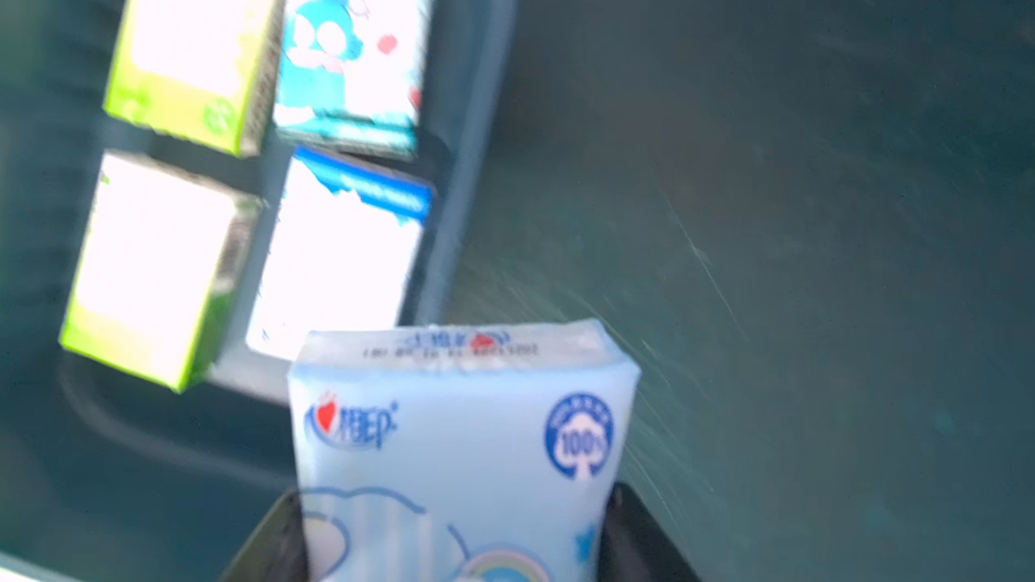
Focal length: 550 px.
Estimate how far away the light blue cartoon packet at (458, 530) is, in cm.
7.6
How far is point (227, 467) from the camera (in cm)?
23.0
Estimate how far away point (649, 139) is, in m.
0.223
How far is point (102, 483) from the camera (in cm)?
21.1
